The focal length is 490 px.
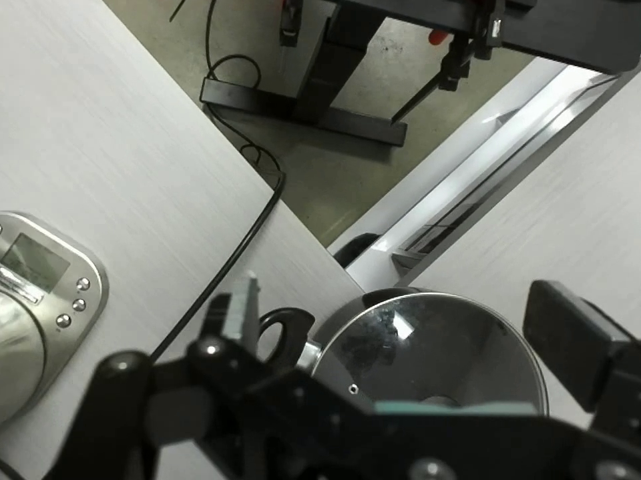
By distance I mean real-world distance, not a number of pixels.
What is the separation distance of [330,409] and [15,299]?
53.0 cm

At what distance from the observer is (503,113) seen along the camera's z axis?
4.497ft

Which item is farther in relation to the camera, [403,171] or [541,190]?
[403,171]

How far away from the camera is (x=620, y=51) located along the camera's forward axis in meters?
0.572

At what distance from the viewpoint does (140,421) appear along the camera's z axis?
0.090 meters

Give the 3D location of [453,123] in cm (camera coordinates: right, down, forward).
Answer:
(42.3, -37.4, 159.1)

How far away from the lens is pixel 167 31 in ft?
4.777

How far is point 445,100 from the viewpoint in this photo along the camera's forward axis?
1.588 m

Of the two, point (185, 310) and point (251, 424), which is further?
point (185, 310)

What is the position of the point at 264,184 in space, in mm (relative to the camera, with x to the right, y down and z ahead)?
(-66, -65, 570)

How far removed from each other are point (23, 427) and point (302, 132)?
115.8 centimetres

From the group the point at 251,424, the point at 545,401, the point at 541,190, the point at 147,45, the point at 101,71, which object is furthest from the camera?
the point at 147,45

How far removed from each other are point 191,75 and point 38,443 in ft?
3.843

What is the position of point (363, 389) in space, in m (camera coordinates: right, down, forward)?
(0.042, 0.146, 0.479)

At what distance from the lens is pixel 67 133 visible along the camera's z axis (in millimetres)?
539

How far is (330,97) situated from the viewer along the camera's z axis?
3.825ft

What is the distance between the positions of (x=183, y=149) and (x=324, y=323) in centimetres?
25.7

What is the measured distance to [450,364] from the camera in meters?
0.487

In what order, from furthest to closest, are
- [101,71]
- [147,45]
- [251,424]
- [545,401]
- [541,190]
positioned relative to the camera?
1. [147,45]
2. [541,190]
3. [101,71]
4. [545,401]
5. [251,424]

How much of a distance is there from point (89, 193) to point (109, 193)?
0.021 metres

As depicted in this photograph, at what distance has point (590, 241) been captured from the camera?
632 millimetres

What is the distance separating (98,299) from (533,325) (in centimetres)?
48.1
